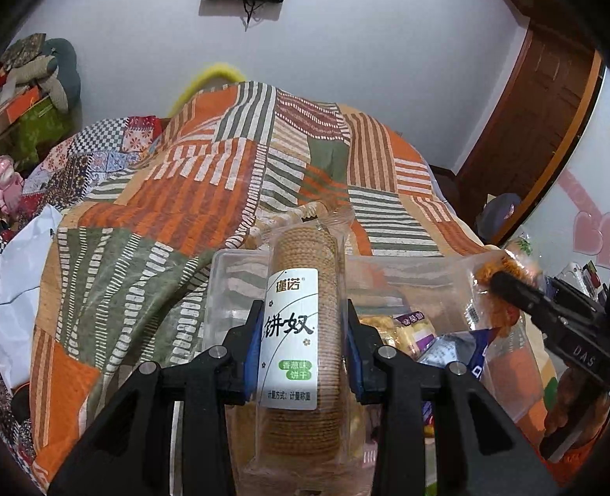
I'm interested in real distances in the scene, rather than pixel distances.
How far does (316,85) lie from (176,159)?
1199 millimetres

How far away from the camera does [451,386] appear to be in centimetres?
5.7

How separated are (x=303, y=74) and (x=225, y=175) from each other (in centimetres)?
116.4

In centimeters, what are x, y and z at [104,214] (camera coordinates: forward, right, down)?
(16.9, -19.3, -3.1)

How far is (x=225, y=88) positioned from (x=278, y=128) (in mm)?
256

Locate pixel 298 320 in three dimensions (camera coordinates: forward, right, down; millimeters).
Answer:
(93, -2, 29)

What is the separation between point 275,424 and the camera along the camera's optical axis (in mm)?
73

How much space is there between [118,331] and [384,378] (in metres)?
0.171

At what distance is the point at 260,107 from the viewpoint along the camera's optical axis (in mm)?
420

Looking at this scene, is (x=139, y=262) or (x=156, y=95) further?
(x=156, y=95)

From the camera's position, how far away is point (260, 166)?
36.0 centimetres

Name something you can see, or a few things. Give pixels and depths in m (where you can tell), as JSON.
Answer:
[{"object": "biscuit roll", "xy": [301, 337], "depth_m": 0.089}, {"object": "clear bin", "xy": [233, 274]}]

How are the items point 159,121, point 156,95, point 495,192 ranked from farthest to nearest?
point 495,192 → point 156,95 → point 159,121

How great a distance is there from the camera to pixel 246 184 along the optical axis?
34.7 cm

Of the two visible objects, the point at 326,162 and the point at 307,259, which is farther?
the point at 326,162

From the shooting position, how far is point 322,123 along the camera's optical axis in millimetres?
526

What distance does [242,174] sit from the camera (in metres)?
0.348

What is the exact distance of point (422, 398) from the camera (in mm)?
63
